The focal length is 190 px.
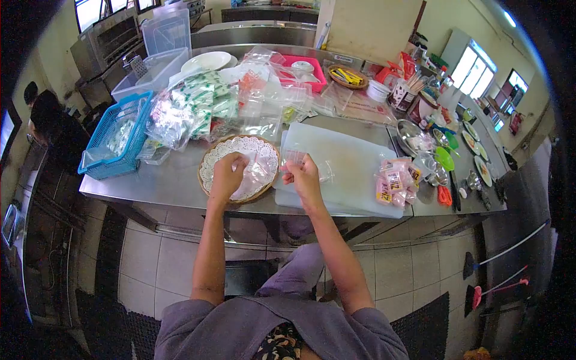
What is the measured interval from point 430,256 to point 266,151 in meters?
1.693

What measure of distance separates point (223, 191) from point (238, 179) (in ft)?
0.139

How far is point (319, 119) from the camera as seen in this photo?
58.6cm

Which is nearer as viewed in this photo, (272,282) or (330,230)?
(330,230)

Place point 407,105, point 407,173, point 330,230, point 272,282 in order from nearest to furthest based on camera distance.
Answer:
1. point 330,230
2. point 407,173
3. point 272,282
4. point 407,105

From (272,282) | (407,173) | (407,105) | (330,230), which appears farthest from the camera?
(407,105)

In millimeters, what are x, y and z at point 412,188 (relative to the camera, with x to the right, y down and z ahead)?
(373, 6, 432)

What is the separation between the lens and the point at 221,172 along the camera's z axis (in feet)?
1.162

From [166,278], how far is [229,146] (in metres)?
1.169

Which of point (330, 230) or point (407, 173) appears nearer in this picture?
point (330, 230)

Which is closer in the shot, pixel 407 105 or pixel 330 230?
pixel 330 230

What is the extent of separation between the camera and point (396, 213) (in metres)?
0.411

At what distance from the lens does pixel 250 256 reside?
1.105m

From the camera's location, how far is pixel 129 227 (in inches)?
45.50

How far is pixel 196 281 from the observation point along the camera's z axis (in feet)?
0.991

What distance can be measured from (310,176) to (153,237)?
54.16 inches

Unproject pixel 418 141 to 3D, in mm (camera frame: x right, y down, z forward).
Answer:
(525, -170, 554)

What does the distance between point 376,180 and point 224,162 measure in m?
0.373

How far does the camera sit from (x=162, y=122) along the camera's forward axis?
1.530 ft

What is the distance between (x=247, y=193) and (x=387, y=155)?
1.359ft

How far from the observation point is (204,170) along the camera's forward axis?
0.440 meters

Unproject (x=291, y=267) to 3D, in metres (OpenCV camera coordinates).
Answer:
(0.034, 0.275, 0.587)

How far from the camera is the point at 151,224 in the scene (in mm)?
1027
